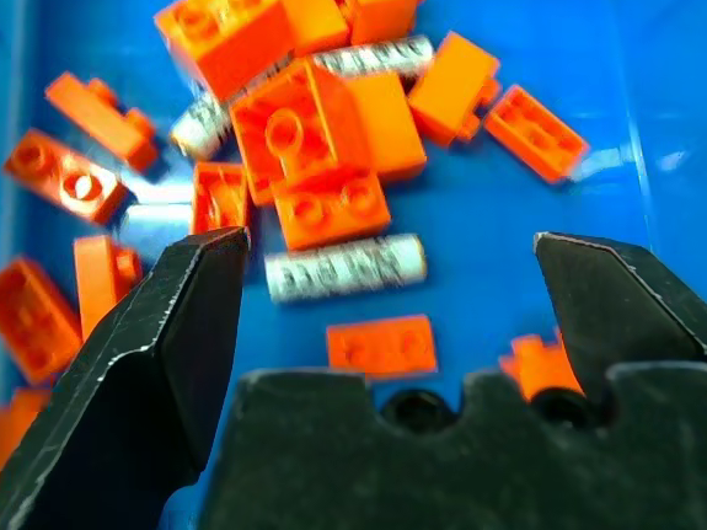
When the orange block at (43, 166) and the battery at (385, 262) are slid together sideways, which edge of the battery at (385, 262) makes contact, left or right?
left

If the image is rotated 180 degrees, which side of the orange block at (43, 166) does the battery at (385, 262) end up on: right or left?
left

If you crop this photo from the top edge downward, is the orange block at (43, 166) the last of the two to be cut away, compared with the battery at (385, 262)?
no

